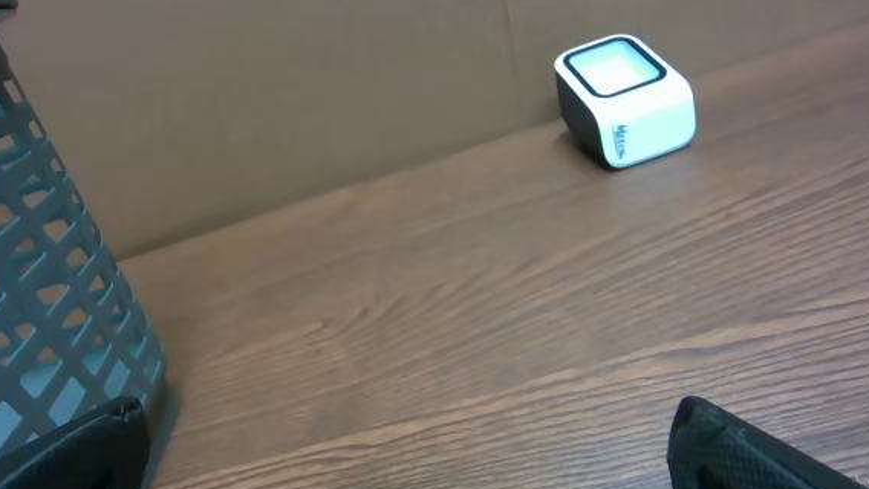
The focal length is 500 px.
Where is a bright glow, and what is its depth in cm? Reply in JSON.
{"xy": [609, 64], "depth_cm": 47.9}
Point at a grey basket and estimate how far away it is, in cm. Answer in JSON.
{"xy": [35, 344], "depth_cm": 25.1}
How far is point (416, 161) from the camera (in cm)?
62.8
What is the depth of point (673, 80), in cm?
44.6
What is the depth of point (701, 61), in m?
0.59
